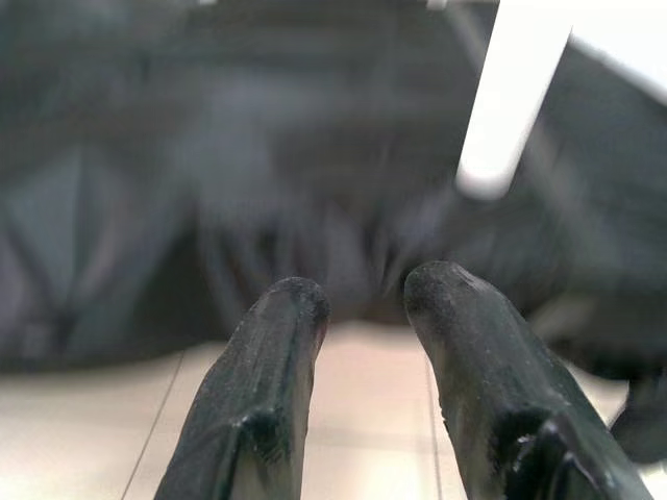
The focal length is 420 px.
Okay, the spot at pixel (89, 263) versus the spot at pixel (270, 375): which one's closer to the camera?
The spot at pixel (270, 375), by the look of it.
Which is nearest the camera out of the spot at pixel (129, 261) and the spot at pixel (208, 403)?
Pretty sure it's the spot at pixel (208, 403).
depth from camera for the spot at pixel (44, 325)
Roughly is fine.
Approximately 16 cm.
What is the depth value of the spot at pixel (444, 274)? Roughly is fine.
Roughly 9 cm.
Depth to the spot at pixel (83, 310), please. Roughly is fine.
It's roughly 16 cm from the lens.
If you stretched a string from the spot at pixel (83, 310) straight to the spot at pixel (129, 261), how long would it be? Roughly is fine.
Looks like 3 cm.
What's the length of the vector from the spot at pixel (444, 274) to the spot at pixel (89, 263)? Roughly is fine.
14 cm or so.
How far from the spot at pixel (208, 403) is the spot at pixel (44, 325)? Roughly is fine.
Around 14 cm, point to point.
